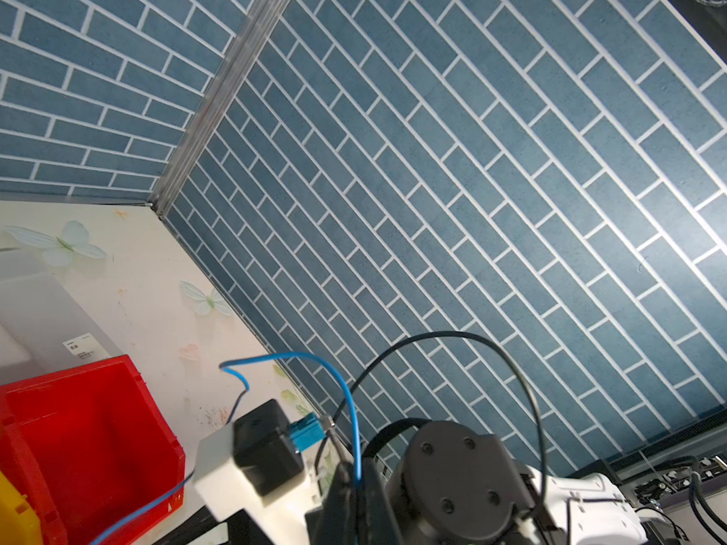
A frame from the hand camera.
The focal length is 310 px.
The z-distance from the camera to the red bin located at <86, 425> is 34.7 centimetres.
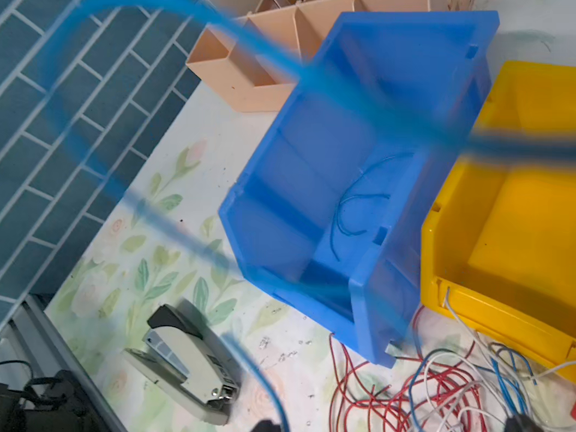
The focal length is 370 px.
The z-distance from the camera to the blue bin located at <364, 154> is 39.0 centimetres.
